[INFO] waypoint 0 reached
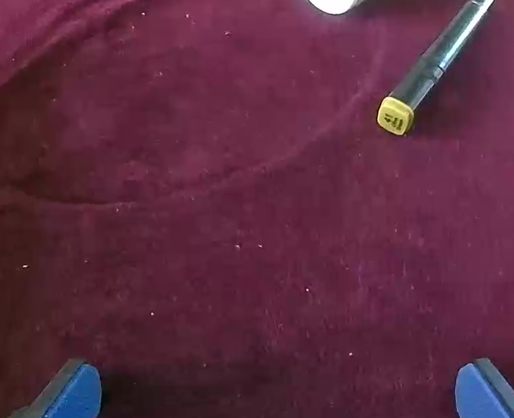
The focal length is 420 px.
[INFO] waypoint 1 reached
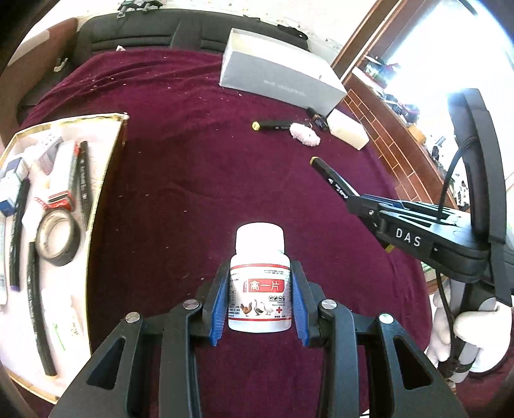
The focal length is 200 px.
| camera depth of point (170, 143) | 23.1 cm. |
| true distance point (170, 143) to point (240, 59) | 22.3 cm. |
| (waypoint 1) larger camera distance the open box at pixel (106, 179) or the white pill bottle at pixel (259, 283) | The open box. |
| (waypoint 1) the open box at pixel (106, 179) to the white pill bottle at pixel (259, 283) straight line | 17.6 cm. |
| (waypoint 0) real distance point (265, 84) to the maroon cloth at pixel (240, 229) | 6.8 cm. |
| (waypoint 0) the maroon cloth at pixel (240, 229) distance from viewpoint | 13.0 cm. |
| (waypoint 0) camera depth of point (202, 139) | 15.1 cm. |
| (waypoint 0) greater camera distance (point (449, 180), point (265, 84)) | Point (265, 84). |
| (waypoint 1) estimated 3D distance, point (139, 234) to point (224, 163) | 14.0 cm. |
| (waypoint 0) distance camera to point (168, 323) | 11.5 cm. |
